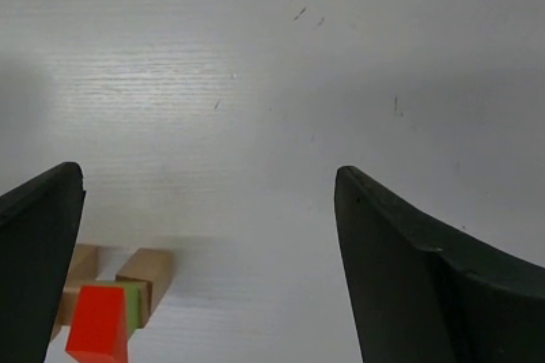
Taken left-right from the claw, the lime green block at (135,288) is located 48 millimetres left.
Looking down the gripper's axis, the fingertips are behind the red block at (98,328) by 8 millimetres.
The left/right displacement of the red block at (98,328) relative to the tool tip is 61 millimetres left.
